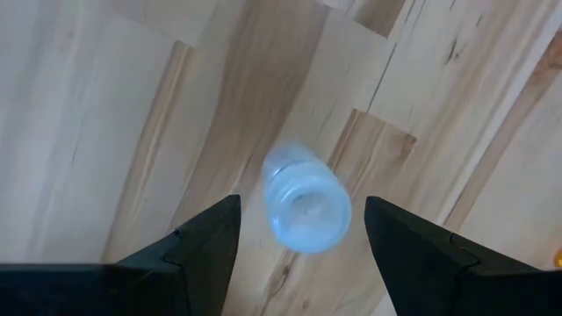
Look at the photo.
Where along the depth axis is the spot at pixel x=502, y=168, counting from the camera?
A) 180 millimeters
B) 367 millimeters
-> A
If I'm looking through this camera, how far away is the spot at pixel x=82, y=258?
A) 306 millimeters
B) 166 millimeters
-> B
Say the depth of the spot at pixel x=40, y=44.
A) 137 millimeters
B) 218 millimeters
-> A
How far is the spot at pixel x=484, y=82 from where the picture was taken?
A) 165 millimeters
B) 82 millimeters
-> A
